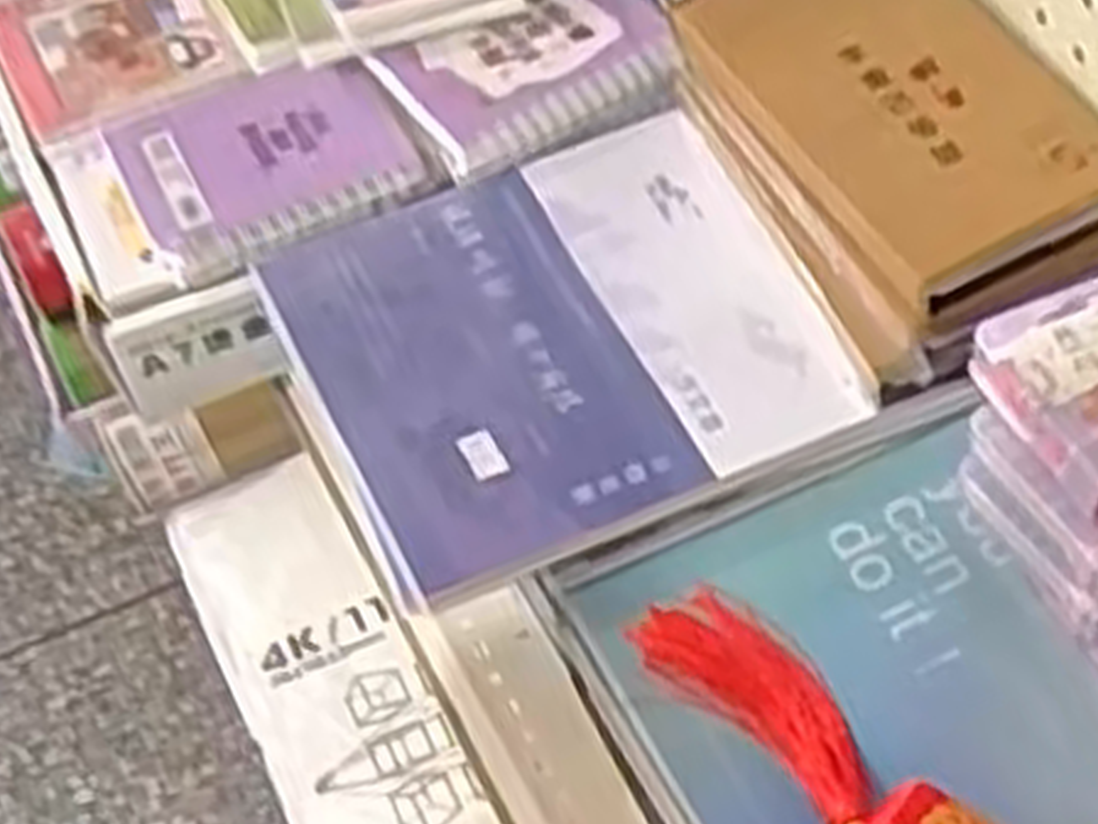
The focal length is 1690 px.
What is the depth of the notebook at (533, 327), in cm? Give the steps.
Edge pixels: (331, 446), (791, 255)
True size: about 19.3 cm
Apparent size = sqrt((791 - 331)^2 + (446 - 255)^2) = 498 px
Depth = focal length * true size / apparent size = 1690 * 19.3 / 498 = 65.5 cm
